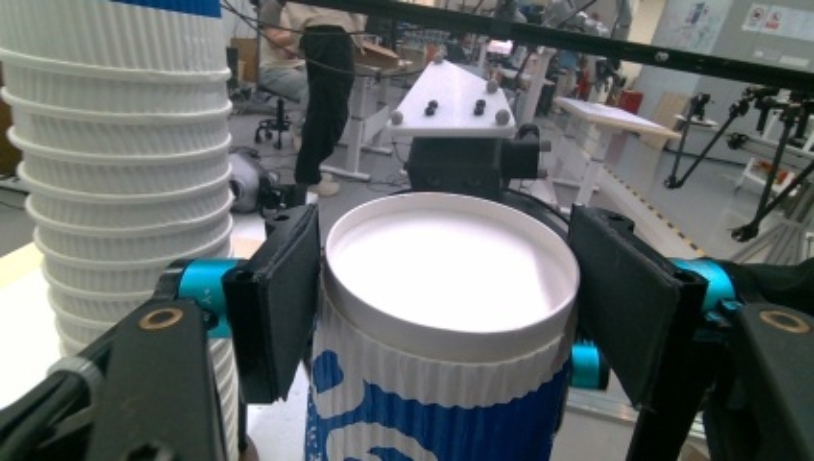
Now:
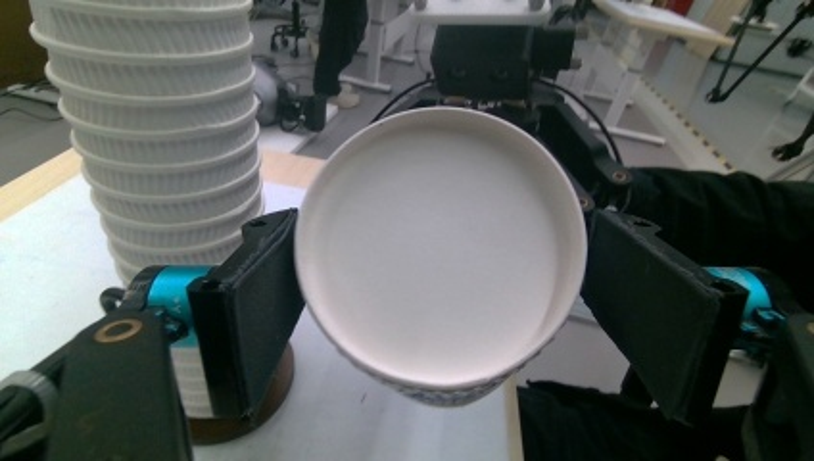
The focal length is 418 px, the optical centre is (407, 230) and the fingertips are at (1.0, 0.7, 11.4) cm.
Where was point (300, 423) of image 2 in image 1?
out of view
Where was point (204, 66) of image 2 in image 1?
[180, 165]
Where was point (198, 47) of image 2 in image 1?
[175, 148]
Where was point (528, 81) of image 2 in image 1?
[500, 190]
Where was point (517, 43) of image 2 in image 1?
[487, 153]
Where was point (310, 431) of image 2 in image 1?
out of view
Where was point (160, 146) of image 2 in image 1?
[127, 243]
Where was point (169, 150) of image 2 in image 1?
[137, 246]
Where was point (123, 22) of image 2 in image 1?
[102, 126]
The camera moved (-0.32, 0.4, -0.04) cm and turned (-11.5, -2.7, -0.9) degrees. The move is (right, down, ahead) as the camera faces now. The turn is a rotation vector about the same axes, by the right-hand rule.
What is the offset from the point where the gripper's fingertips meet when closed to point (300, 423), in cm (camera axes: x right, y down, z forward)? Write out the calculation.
In image 1: out of view, so can't triangulate
Estimated depth ≈ 30.1 cm
Right of the camera = (x - centre x) × depth / focal length = (300 - 407) × 30.1 / 418 = -7.7 cm
Down from the camera = (y - centre y) × depth / focal length = (423 - 230) × 30.1 / 418 = 13.9 cm
From the fingertips = (right, down, depth) - fingertips = (-7.7, 13.9, 30.1) - (1.0, 0.7, 11.4) = (-8.7, 13.2, 18.7) cm
Is that point where the fingertips would close? no
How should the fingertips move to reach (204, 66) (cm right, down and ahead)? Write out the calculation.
In image 1: (180, 165)
Lens distortion: small
With the camera's turn undone = (180, 165) rotated by (11.5, 2.7, 0.9) degrees = (195, 74)
Disparity in x = 195 - 204 = -9 px, too small to triangulate
Estimated depth ≈ 16.2 cm
Right of the camera = (x - centre x) × depth / focal length = (204 - 407) × 16.2 / 418 = -7.9 cm
Down from the camera = (y - centre y) × depth / focal length = (66 - 230) × 16.2 / 418 = -6.4 cm
From the fingertips = (right, down, depth) - fingertips = (-7.9, -6.4, 16.2) - (1.0, 0.7, 11.4) = (-8.9, -7.1, 4.8) cm
Is that point where the fingertips would close? no
